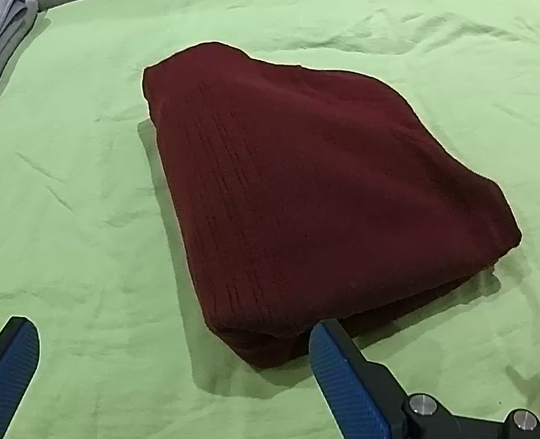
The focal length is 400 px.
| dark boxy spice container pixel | dark boxy spice container not visible |
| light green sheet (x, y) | (66,182) |
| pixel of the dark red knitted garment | (318,194) |
